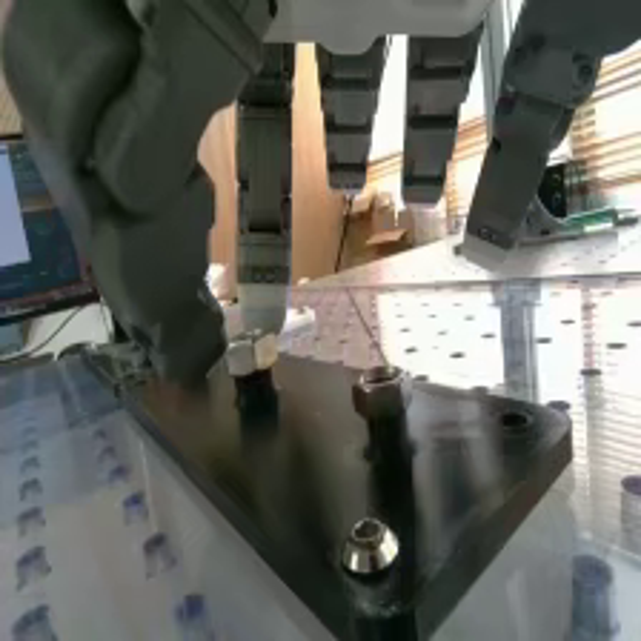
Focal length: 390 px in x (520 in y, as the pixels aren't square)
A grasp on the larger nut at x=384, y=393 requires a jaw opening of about 1.3 centimeters.
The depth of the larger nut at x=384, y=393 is 8.8 centimeters.
